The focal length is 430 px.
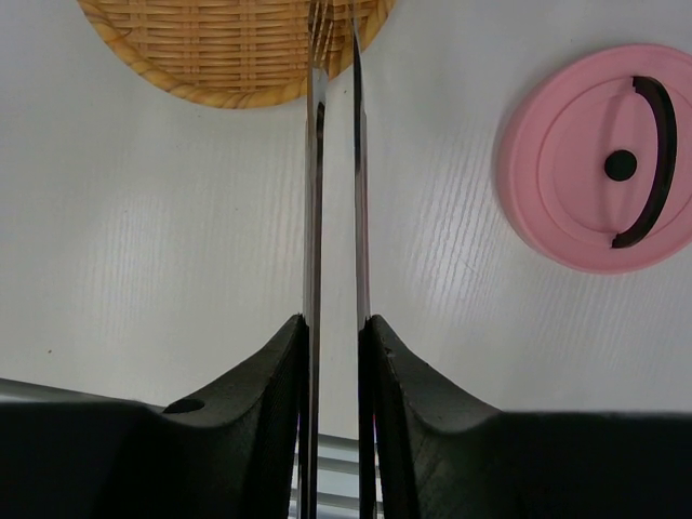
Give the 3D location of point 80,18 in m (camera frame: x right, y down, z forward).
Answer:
(-0.150, -0.138, 0.236)

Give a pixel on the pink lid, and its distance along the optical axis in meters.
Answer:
(601, 174), 0.232 meters

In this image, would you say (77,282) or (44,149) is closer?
(44,149)

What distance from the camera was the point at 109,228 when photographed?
0.871 feet

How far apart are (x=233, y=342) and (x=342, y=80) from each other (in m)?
0.18

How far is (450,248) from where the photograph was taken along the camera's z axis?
0.26 meters

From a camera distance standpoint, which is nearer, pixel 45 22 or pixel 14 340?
pixel 45 22

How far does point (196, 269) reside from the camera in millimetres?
270

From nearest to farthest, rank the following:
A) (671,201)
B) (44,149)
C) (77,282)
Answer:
(671,201) < (44,149) < (77,282)

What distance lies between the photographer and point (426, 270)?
26.5cm

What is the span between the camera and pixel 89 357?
28.8 centimetres

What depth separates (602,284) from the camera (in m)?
0.26

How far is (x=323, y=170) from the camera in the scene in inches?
9.92

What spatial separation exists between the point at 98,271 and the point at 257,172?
0.12 m

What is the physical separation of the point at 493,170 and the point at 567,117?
0.05m

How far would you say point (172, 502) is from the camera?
0.131ft

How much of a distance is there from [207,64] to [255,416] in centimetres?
21.4

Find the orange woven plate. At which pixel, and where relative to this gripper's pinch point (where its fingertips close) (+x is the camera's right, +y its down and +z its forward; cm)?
(216, 53), offset (-6.5, -13.2, 7.6)

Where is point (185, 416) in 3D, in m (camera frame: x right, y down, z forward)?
(-0.024, 0.023, 0.063)
